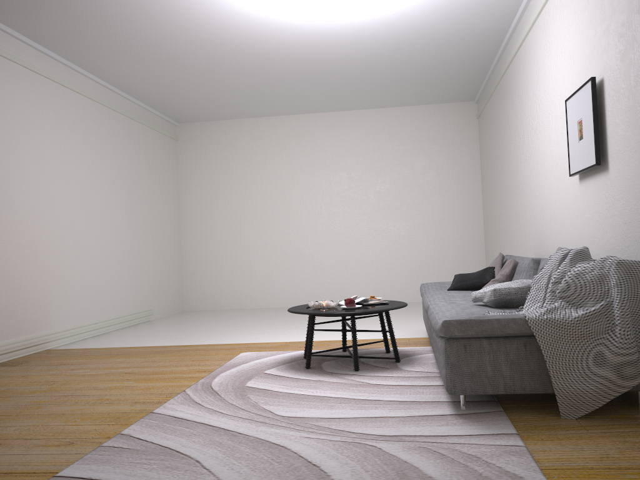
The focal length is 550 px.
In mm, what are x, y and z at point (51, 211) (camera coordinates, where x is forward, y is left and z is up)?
(5974, 3135, 313)

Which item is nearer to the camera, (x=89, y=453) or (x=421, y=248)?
(x=89, y=453)

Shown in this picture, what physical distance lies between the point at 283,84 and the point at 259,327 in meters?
3.33

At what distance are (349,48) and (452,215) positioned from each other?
11.8 feet

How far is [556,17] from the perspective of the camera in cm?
448

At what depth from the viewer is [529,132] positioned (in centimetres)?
560

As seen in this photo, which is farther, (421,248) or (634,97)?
(421,248)

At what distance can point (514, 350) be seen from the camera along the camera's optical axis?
2816 mm

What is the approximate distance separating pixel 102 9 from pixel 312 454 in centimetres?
457

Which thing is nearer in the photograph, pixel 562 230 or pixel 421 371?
pixel 421 371

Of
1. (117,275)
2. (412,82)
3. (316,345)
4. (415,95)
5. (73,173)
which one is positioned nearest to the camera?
(316,345)

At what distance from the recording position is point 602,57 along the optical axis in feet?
11.7

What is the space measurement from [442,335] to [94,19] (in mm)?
4599

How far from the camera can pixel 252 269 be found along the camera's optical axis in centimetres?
933

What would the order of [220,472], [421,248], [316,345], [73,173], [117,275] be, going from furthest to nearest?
[421,248] > [117,275] > [73,173] > [316,345] > [220,472]

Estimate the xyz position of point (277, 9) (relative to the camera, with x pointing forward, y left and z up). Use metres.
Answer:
(5.26, 0.62, 2.20)

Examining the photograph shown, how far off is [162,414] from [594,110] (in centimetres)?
323

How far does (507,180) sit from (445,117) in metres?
2.59

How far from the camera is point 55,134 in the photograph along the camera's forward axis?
6.11 metres

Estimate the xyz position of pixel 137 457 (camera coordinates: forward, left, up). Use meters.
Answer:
(2.43, 0.90, -0.95)

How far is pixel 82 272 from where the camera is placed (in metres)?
6.49

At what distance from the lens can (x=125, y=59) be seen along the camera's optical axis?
20.9 ft

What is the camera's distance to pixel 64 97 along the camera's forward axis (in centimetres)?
632
